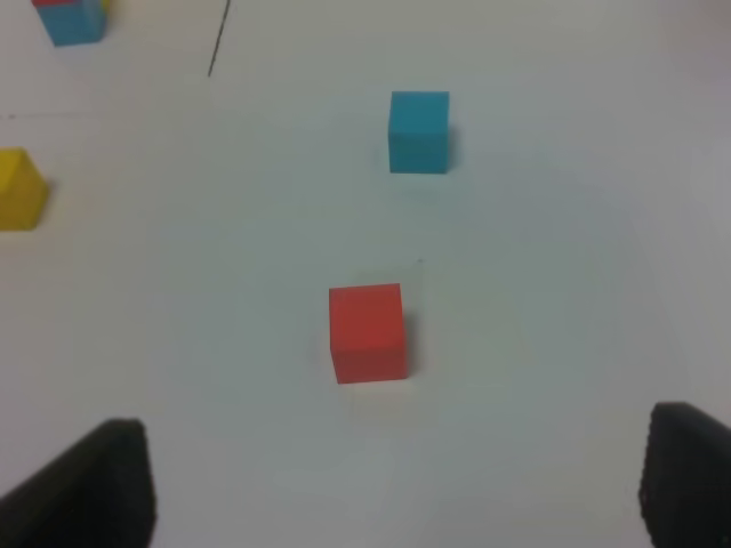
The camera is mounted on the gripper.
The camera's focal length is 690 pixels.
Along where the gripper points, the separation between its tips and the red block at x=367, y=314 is 9.3 in.
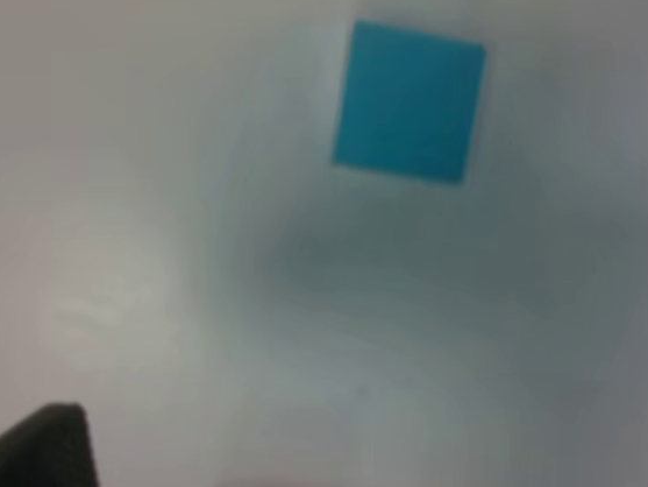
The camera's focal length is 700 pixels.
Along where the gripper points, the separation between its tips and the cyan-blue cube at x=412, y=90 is 4.3 in.
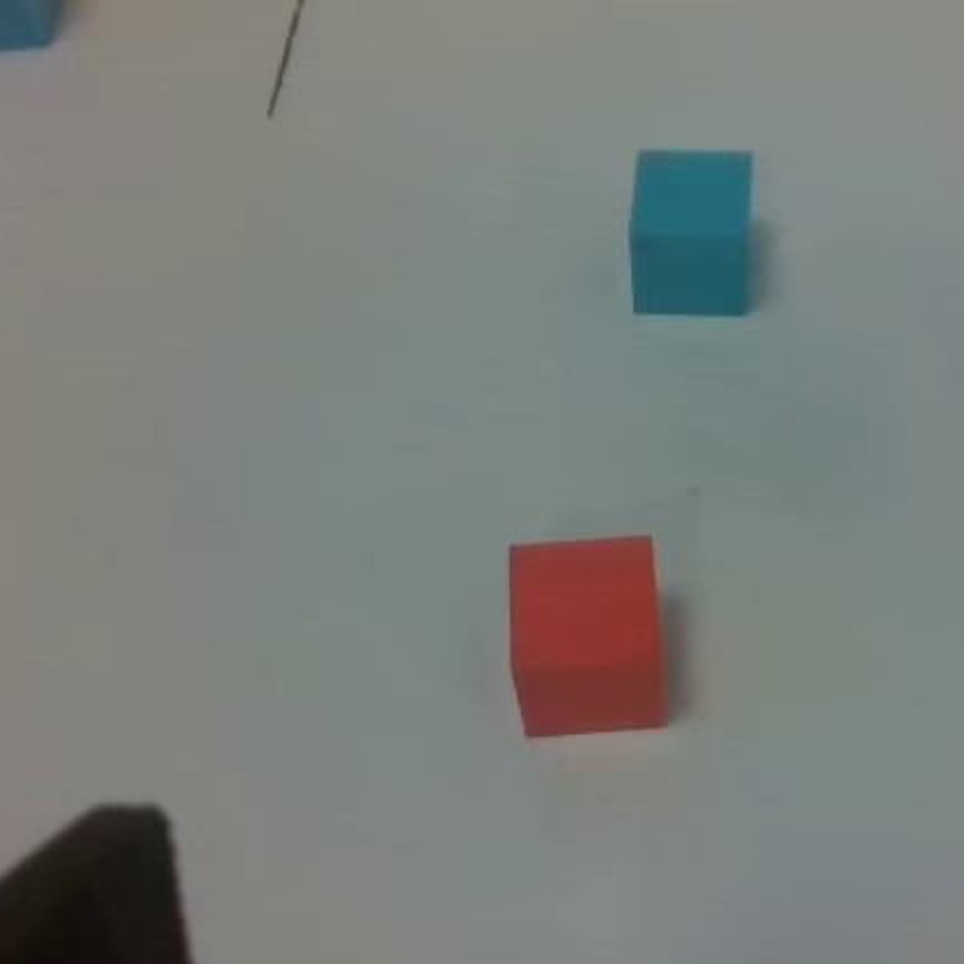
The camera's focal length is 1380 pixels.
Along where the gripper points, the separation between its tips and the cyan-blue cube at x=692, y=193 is 14.8 in.
